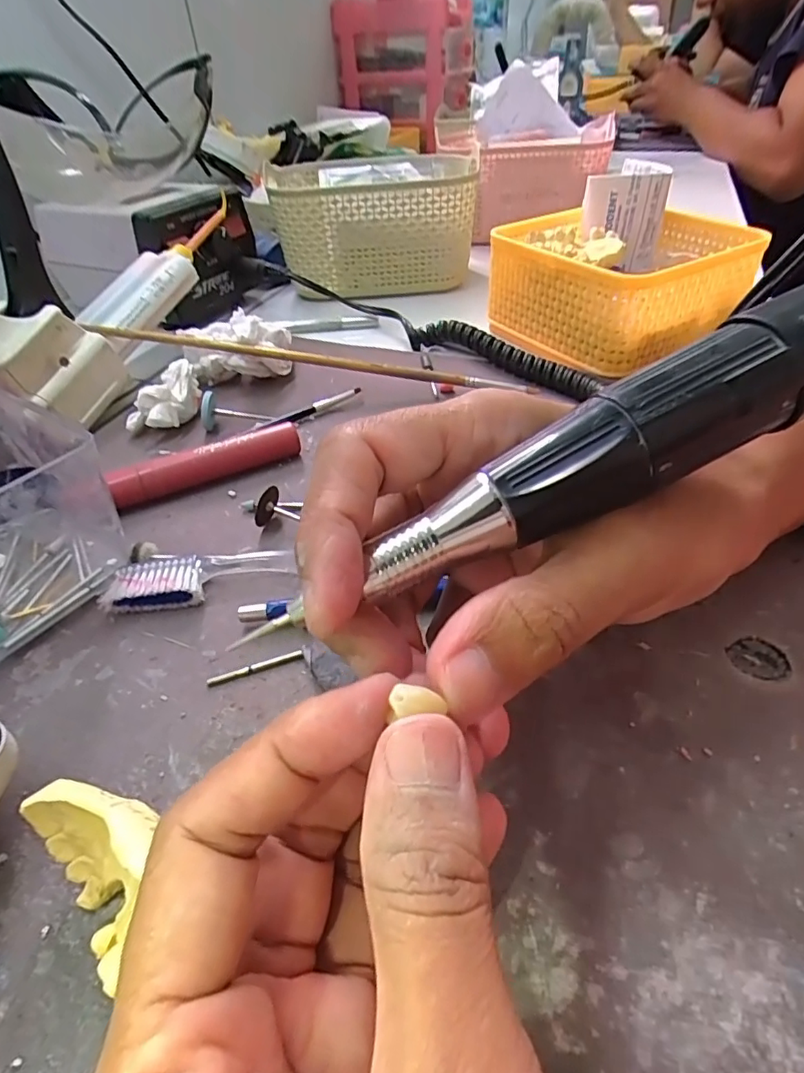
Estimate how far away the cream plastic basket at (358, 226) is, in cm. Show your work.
Opposite edges: (275, 232), (474, 220)
Actual size ≈ 17.4 cm
Apparent size = √((474 − 275)² + (232 − 220)²) = 199 px
Focal length ≈ 550 px
Depth = focal length × actual size / apparent size = 550 × 17.4 / 199 = 48.1 cm
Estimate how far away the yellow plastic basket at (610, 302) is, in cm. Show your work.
Opposite edges: (488, 278), (757, 278)
Actual size ≈ 18.3 cm
Apparent size = 757 − 488 = 269 px
Depth = focal length × actual size / apparent size = 550 × 18.3 / 269 = 37.4 cm
